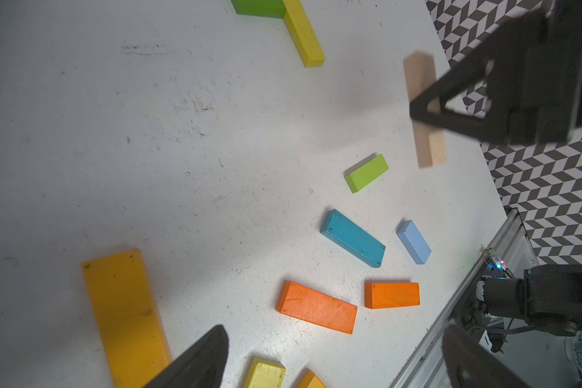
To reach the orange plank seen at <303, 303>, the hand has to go left.
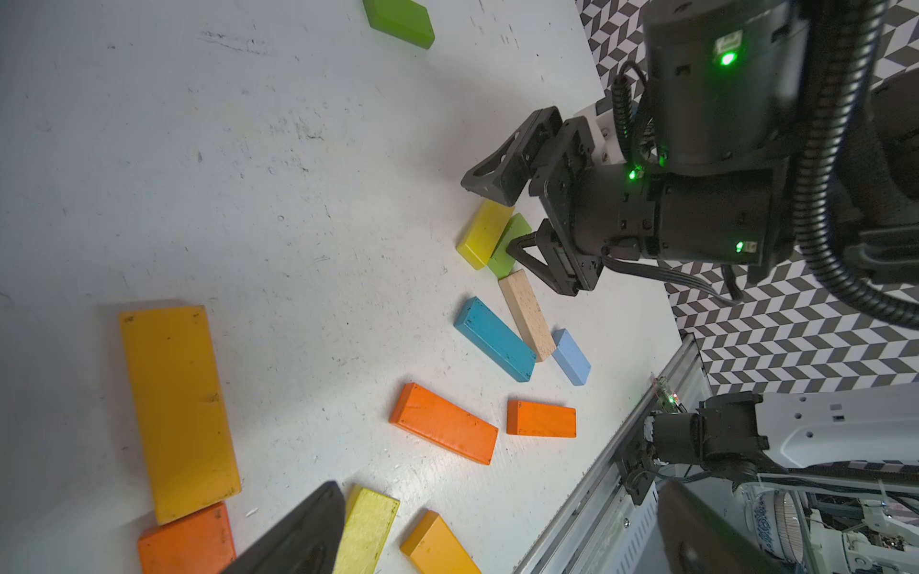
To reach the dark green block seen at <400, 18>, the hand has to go left.
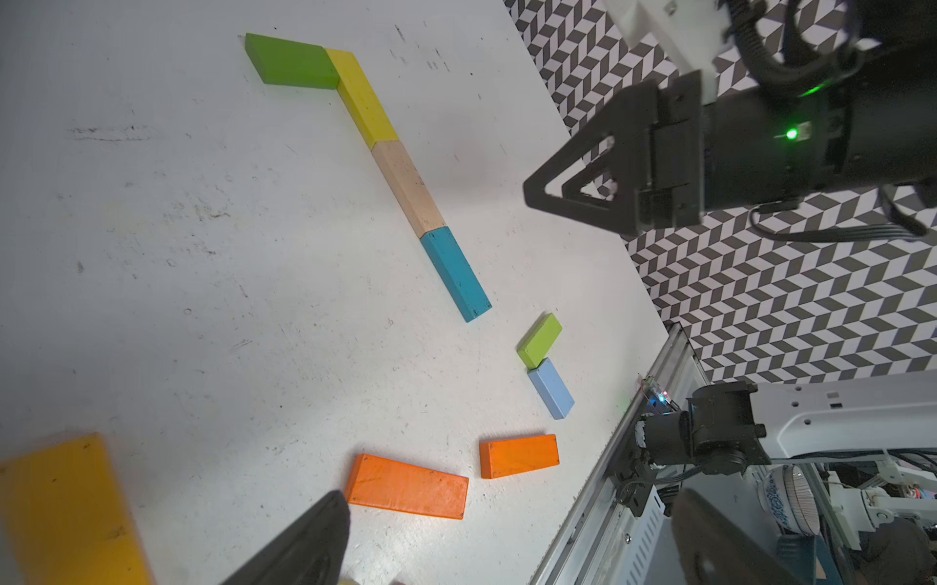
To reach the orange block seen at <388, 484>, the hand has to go left.
